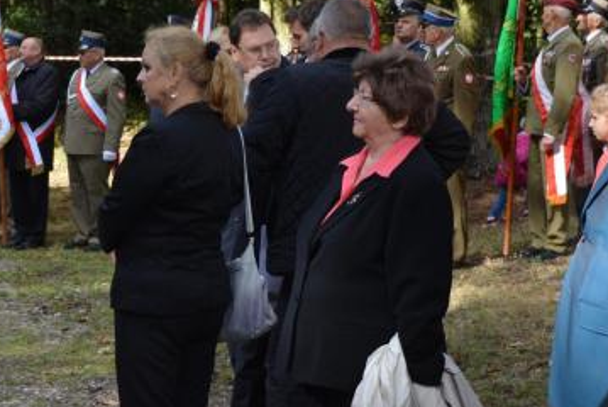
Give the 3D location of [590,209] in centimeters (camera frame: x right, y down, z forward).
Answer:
(75, 2, 384)

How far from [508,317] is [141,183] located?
5.78 m

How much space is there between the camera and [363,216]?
15.9ft

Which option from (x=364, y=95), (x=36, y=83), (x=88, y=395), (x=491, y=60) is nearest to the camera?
(x=364, y=95)

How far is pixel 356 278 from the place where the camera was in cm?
487

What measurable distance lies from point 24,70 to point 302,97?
9408 millimetres

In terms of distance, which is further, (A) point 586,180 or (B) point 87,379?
(A) point 586,180

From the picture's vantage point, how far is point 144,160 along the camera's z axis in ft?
16.5

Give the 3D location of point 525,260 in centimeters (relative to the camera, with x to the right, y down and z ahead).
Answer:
(195, 50, 1280)

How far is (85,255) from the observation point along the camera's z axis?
1401cm

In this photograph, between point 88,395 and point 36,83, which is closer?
point 88,395

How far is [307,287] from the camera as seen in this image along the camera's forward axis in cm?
499

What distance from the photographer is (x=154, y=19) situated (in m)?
28.5

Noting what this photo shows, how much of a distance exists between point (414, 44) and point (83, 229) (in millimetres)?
4787

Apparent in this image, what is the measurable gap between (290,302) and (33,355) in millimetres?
4918

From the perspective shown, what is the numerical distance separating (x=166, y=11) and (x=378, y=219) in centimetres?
2434

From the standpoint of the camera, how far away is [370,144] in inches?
198

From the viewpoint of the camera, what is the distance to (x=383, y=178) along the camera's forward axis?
15.9ft

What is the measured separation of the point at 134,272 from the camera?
5.13 metres

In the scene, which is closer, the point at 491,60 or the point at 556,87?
the point at 556,87

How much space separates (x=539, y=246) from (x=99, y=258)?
412 centimetres

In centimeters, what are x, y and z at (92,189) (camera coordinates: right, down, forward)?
(-211, -14, 1439)

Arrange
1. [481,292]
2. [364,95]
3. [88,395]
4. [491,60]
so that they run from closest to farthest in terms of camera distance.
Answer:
1. [364,95]
2. [88,395]
3. [481,292]
4. [491,60]
